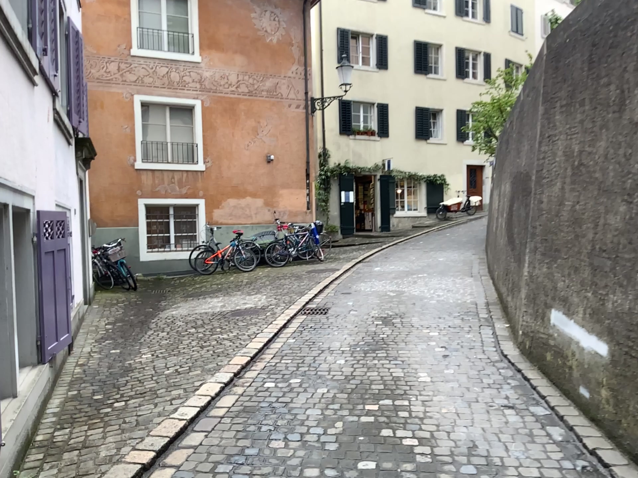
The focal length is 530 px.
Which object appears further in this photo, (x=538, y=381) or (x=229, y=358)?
(x=229, y=358)

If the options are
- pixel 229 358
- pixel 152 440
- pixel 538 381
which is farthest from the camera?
pixel 229 358

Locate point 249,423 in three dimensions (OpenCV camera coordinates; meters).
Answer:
(-0.41, 1.17, 3.37)

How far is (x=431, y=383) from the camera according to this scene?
4.01 meters

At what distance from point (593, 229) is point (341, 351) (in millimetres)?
2395

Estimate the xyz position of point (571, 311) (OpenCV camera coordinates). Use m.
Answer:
(1.87, 0.52, 3.86)

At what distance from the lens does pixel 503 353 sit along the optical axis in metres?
4.71

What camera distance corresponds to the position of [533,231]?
16.0 feet

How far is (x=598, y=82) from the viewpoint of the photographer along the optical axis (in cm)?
370

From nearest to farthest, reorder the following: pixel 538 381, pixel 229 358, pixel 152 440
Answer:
pixel 152 440, pixel 538 381, pixel 229 358

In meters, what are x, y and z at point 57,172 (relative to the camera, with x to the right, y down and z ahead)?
(-2.17, -0.57, 4.47)

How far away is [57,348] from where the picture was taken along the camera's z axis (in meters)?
3.98

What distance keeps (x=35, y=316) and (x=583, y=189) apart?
3.98 m

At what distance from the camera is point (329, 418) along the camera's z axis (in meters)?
3.43

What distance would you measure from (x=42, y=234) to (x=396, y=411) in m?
2.76

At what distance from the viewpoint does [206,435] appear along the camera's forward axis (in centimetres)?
318

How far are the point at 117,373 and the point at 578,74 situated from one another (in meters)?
4.47

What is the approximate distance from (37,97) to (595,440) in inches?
169

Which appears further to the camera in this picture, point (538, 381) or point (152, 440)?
point (538, 381)

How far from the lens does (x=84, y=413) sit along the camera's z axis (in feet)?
11.7

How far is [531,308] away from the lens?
472 cm

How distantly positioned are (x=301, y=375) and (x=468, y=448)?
63.5 inches
